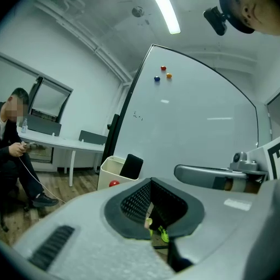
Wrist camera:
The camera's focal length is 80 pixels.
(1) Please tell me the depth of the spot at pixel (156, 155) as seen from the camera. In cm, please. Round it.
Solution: 33 cm.
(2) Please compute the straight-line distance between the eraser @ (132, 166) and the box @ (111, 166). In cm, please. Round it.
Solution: 8 cm.
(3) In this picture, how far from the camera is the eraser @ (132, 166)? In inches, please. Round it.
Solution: 10 in.
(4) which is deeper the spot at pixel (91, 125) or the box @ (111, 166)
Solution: The spot at pixel (91, 125).
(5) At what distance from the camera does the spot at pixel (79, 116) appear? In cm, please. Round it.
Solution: 168 cm.
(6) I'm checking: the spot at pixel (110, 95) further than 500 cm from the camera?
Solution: No.
